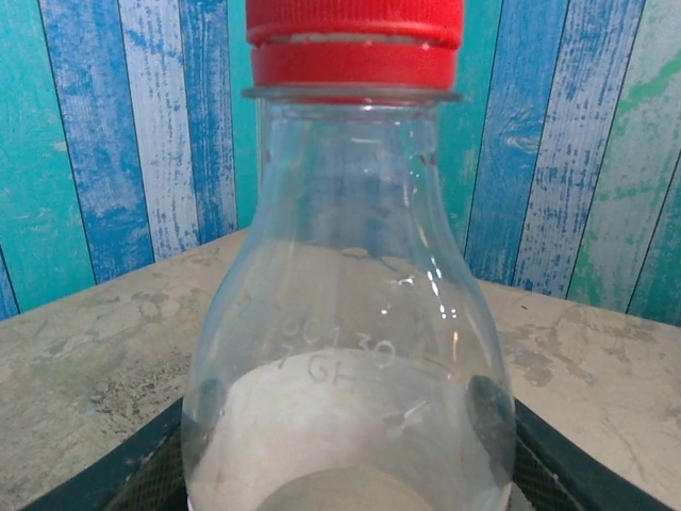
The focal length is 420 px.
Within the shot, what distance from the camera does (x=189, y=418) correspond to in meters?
0.069

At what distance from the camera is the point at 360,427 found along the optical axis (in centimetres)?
6.0

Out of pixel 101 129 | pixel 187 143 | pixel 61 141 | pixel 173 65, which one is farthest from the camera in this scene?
pixel 187 143

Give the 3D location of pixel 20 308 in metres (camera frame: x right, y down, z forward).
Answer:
(-0.385, 0.062, 0.492)

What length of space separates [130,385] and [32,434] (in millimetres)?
77

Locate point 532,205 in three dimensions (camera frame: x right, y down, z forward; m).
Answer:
(0.284, -0.075, 0.618)

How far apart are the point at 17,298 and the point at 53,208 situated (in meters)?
0.115

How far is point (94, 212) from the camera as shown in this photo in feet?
1.802

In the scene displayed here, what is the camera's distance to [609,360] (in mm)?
446

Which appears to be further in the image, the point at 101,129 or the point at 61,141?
the point at 101,129

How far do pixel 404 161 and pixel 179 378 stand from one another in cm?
38.1

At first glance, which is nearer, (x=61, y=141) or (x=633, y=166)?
(x=61, y=141)

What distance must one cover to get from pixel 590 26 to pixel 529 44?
70 millimetres

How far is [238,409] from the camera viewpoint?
0.210 feet

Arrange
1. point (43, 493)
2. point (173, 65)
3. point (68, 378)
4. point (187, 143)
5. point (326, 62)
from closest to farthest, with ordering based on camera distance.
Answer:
1. point (326, 62)
2. point (43, 493)
3. point (68, 378)
4. point (173, 65)
5. point (187, 143)

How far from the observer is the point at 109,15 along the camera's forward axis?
1.689 ft

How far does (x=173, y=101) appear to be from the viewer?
2.041 ft

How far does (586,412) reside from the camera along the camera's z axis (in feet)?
1.216

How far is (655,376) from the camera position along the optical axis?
42.4cm

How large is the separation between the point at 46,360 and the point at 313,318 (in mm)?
449

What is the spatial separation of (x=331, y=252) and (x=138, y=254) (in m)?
0.632

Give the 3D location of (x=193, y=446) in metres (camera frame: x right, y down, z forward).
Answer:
(-0.024, 0.031, 0.067)
